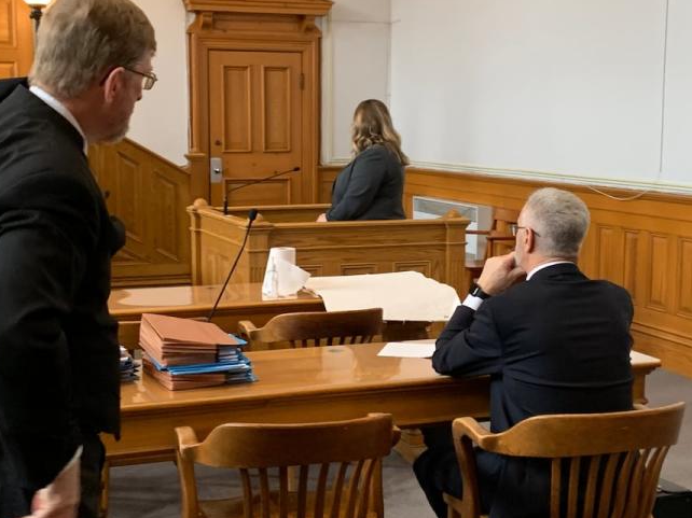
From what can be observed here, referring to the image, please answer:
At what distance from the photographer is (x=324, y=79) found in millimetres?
10279

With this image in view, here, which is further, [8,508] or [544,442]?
[544,442]

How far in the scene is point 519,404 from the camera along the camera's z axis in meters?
2.65

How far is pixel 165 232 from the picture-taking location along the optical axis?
9358 millimetres

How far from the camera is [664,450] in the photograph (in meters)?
2.56

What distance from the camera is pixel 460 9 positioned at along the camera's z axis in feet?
29.3

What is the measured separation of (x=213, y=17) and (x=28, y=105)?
27.3 ft

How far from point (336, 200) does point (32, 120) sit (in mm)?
4152

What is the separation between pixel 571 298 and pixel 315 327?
48.9 inches

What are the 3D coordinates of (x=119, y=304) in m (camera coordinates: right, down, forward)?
(-0.91, 0.18, 4.06)

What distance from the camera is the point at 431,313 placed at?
4012 mm

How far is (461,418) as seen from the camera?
2.68m

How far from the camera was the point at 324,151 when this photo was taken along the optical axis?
10414 millimetres

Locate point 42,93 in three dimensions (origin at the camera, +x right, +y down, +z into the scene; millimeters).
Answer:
(-516, -283, 1723)

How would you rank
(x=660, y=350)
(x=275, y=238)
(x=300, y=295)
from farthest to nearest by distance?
(x=660, y=350) > (x=275, y=238) > (x=300, y=295)

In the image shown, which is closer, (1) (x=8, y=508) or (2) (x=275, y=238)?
(1) (x=8, y=508)

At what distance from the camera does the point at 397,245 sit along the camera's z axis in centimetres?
550

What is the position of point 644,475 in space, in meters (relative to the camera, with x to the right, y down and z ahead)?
(0.75, 0.54, 2.57)

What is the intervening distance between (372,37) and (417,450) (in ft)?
22.0

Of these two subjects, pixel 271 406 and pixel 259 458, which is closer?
pixel 259 458

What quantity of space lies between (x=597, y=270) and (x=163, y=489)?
154 inches

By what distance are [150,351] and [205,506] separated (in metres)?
0.46

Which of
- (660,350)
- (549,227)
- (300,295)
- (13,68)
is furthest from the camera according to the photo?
(13,68)
